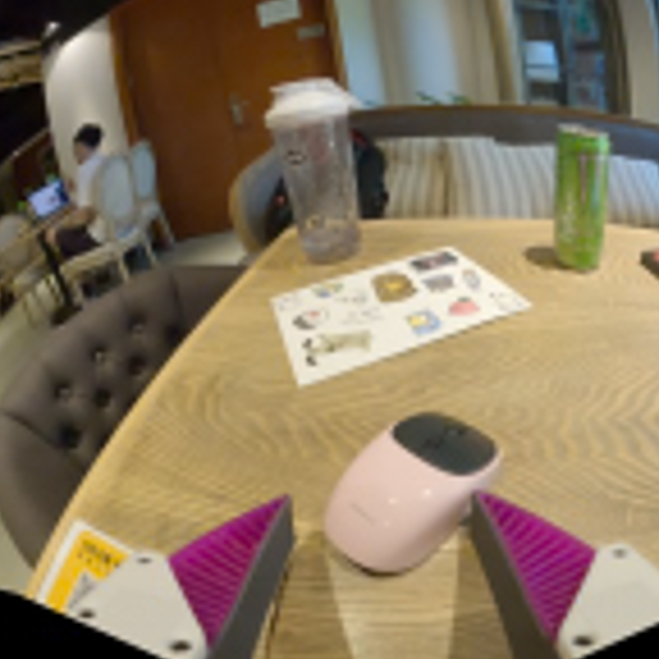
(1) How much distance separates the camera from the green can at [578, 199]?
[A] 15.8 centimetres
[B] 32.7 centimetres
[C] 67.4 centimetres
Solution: [B] 32.7 centimetres
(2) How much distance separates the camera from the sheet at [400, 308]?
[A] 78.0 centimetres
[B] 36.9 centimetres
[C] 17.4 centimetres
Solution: [B] 36.9 centimetres
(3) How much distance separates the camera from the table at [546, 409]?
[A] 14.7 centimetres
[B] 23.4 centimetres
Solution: [B] 23.4 centimetres
